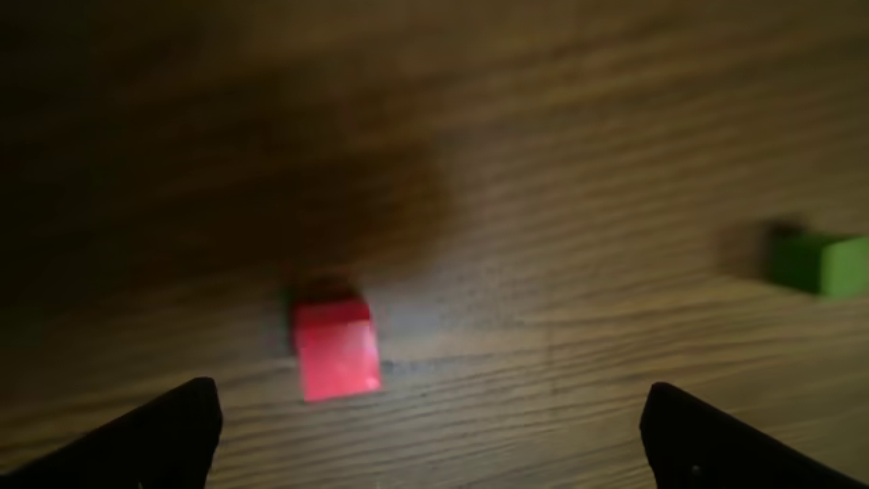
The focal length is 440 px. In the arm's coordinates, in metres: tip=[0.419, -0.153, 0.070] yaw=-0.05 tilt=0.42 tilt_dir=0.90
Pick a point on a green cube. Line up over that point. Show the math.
Green cube: pixel (819, 262)
Spot straight below the gripper: (378, 309)
Error right in the image ≈ 0.199 m
Error up in the image ≈ 0.022 m
Image right, in the arm's axes = (cos(yaw), sin(yaw)) = (cos(-0.05), sin(-0.05)) = (0.999, -0.050)
Image up, in the arm's axes = (-sin(yaw), cos(yaw)) = (0.050, 0.999)
Move = error right * image right + error up * image up = 0.199 * (0.999, -0.050) + 0.022 * (0.050, 0.999) = (0.200, 0.012) m
Target = tip + move = (0.419, -0.153) + (0.200, 0.012) = (0.619, -0.141) m
Length of the move = sqrt(0.200^2 + 0.012^2) = 0.200 m
Already lined up (within 0.02 m)? 0.200 >= 0.02, so no
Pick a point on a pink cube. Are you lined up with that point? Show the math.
Pink cube: pixel (334, 355)
Spot straight below the gripper: (378, 309)
Error right in the image ≈ -0.018 m
Error up in the image ≈ -0.008 m
Image right, in the arm's axes = (cos(yaw), sin(yaw)) = (cos(-0.05), sin(-0.05)) = (0.999, -0.050)
Image up, in the arm's axes = (-sin(yaw), cos(yaw)) = (0.050, 0.999)
Move = error right * image right + error up * image up = -0.018 * (0.999, -0.050) + (-0.008) * (0.050, 0.999) = (-0.018, -0.007) m
Target = tip + move = (0.419, -0.153) + (-0.018, -0.007) = (0.401, -0.160) m
Length of the move = sqrt((-0.018)^2 + (-0.007)^2) = 0.019 m
Lined up (within 0.02 m)? 0.019 < 0.02, so yes
